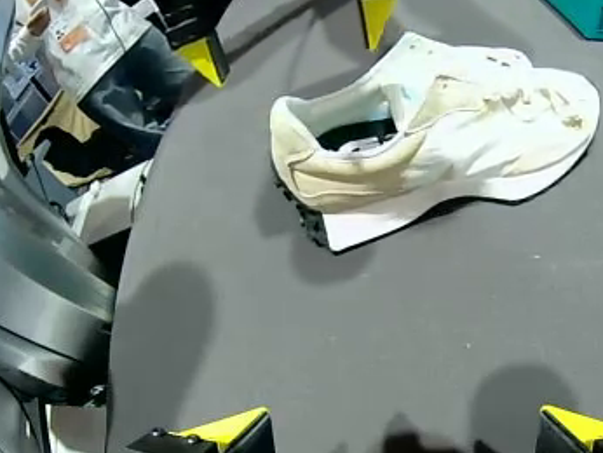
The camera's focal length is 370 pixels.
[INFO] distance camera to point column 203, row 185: 41.9 centimetres
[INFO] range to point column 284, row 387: 25.7 centimetres
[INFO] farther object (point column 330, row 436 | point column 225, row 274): point column 225, row 274
